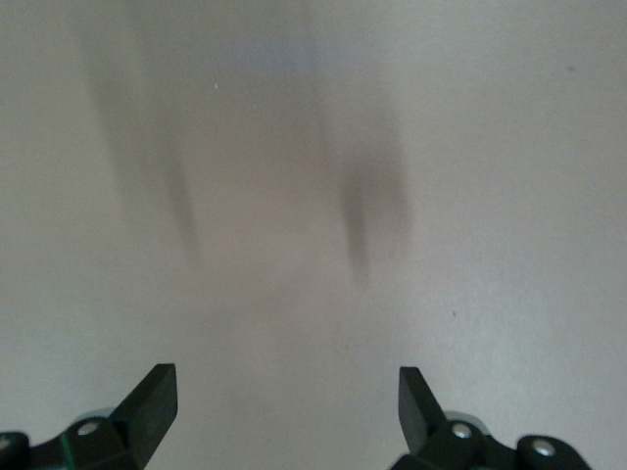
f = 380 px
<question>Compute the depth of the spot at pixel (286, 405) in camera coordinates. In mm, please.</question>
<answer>233</answer>
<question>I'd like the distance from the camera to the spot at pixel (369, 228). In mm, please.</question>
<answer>198</answer>
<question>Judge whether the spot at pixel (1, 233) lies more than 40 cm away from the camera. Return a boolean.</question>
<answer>false</answer>
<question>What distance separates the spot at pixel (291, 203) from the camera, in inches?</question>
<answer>8</answer>
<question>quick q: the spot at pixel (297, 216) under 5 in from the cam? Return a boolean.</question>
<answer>false</answer>
